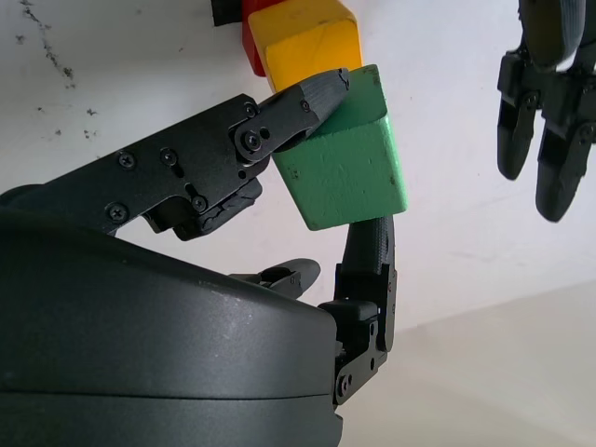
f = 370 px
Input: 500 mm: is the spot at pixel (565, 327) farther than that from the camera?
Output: yes
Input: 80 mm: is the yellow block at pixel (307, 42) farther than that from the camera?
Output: yes
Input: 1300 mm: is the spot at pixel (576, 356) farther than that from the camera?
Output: no
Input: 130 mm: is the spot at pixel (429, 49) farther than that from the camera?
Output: yes
